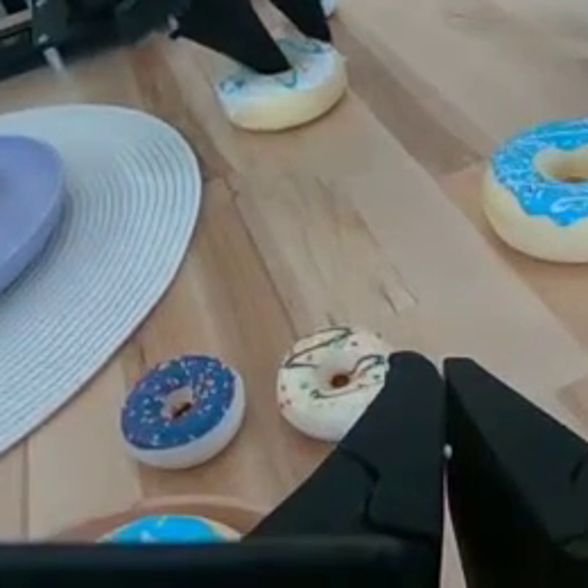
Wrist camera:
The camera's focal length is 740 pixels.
Q: Someone named the side of the small white donut at (338, 358) that the blue-iced donut at (182, 412) is on and got it right. Which side did they name, right or left?
A: Left.
Q: Taking x as the pixel column, increasing rightward, which object would argmax over x return: the blue donut at (559, 200) or the small white donut at (338, 358)?
A: The blue donut.
Q: If the blue donut at (559, 200) were shoved sideways into the blue-iced donut at (182, 412), which side of the blue donut at (559, 200) would take the hit, right or left, as the camera sees it?
A: Left.
Q: If each object's y is its pixel distance from the top edge of the image, which is nearer zero, the blue donut at (559, 200) or the small white donut at (338, 358)?
A: The blue donut.
